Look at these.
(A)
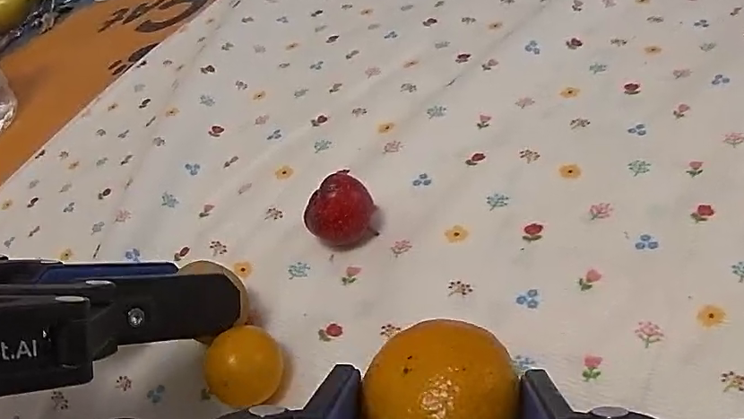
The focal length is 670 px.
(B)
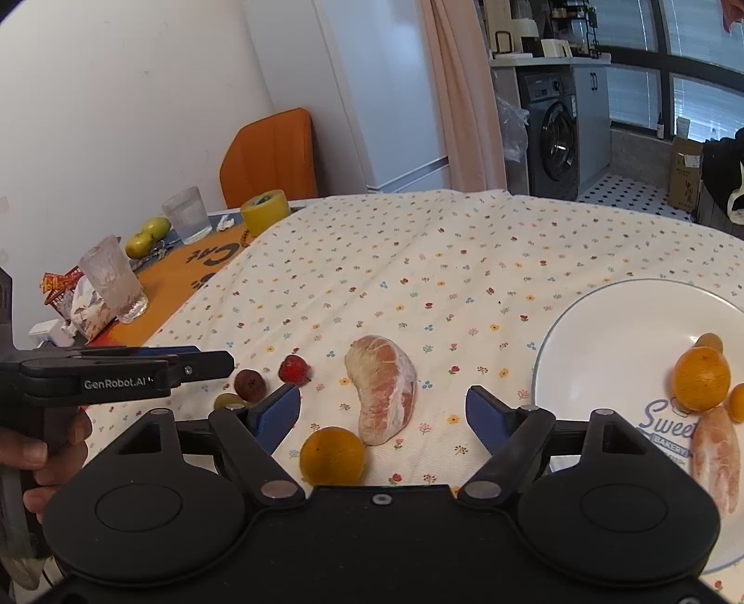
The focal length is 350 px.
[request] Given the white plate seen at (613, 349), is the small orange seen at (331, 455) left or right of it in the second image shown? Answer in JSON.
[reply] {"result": "left"}
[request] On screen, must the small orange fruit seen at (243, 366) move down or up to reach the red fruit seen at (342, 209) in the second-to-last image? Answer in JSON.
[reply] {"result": "up"}
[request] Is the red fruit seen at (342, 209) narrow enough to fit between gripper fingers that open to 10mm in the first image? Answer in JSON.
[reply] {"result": false}
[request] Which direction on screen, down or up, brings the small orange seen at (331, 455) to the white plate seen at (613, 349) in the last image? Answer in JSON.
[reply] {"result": "up"}
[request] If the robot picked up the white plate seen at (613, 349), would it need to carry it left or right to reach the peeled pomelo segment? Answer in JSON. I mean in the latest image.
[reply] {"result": "left"}
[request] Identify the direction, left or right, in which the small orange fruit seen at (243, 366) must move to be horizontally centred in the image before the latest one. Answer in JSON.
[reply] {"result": "right"}
